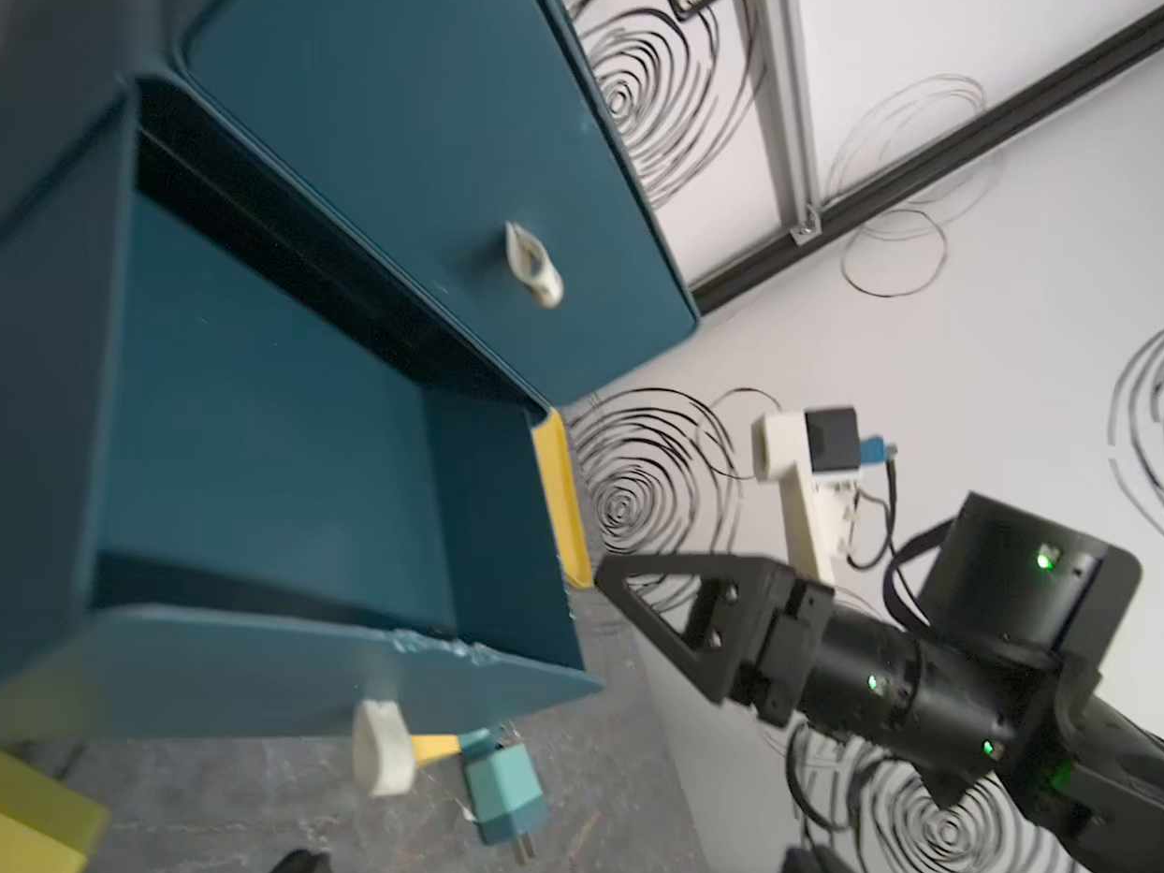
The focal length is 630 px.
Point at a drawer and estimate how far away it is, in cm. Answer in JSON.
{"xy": [389, 65], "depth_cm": 14.9}
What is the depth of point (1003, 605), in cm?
27.5
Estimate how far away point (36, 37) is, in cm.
17.0
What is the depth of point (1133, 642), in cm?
61.1
